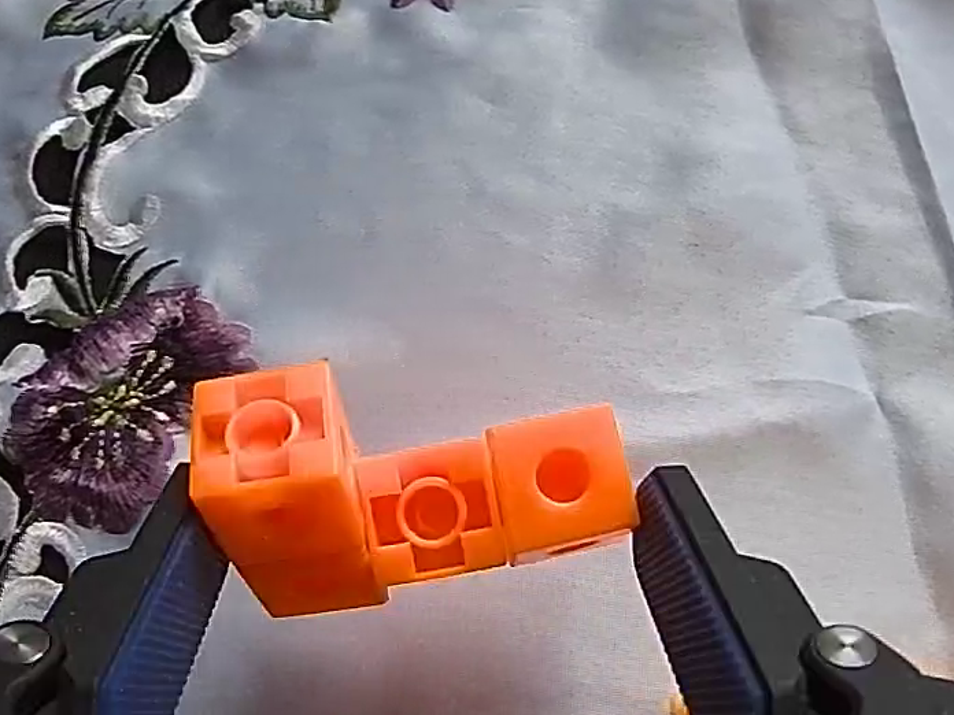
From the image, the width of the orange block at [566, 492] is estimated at 1.9 cm.
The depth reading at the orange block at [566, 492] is 11.4 cm.
